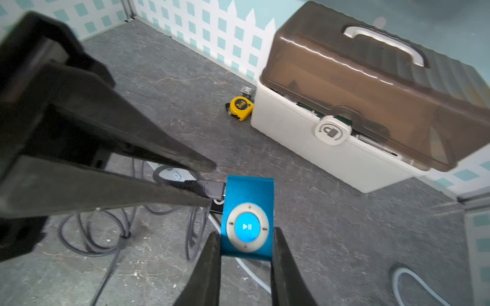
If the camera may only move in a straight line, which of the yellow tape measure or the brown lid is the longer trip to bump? the yellow tape measure
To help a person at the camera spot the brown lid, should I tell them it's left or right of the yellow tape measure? right
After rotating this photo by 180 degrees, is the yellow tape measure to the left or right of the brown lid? right
